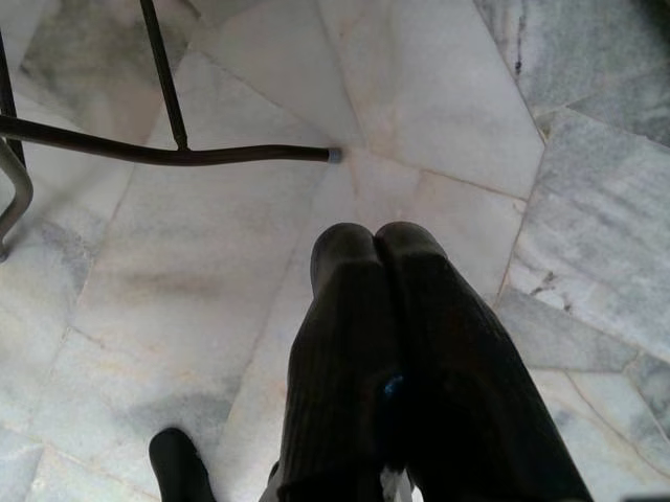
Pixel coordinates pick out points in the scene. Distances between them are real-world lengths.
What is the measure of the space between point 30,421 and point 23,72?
2.118 ft

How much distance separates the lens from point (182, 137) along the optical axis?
576 millimetres

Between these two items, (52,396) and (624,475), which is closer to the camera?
(624,475)

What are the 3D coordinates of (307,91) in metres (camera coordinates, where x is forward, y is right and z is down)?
(0.724, -0.045, -0.269)

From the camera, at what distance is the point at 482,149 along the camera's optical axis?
0.68 metres

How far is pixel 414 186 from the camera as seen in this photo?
0.68 metres

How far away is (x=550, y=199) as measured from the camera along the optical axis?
26.16 inches

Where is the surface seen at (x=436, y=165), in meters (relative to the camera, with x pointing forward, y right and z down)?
(0.680, 0.165, -0.133)

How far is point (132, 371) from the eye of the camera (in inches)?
26.98

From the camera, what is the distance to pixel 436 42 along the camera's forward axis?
70.9cm

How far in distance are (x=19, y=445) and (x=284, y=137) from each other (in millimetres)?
668

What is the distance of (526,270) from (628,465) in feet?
1.03

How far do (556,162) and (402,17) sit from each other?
1.163 ft

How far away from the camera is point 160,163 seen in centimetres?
55.0

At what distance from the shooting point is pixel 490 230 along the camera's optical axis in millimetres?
664
